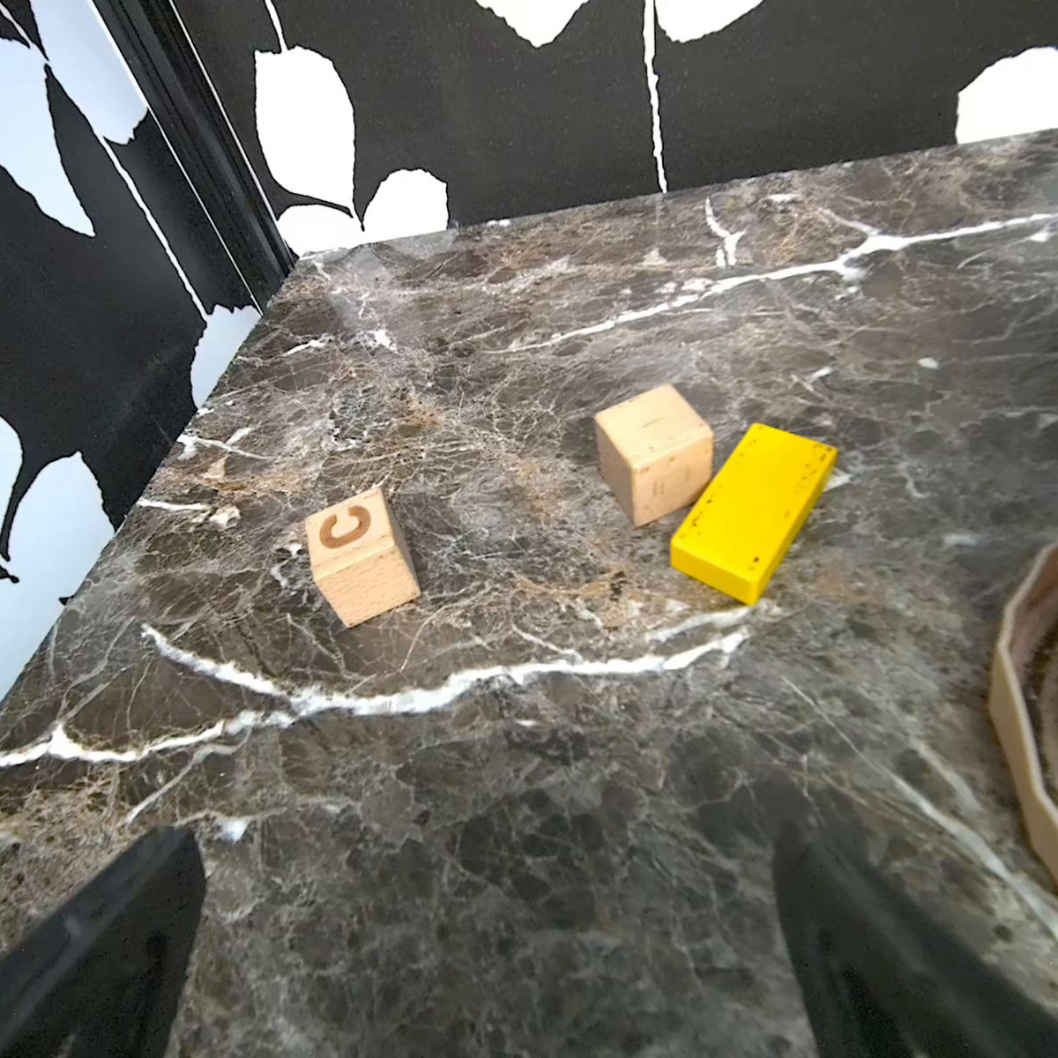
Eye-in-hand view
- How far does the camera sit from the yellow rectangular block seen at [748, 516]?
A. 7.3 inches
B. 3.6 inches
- A. 7.3 inches
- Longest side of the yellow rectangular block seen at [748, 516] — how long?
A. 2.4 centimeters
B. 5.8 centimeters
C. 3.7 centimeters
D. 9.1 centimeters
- B. 5.8 centimeters
